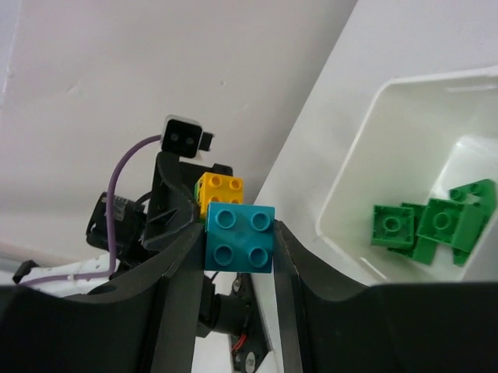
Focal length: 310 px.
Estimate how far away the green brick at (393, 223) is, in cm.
27.1
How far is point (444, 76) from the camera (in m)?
0.200
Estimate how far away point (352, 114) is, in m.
0.456
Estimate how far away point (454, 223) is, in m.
0.219
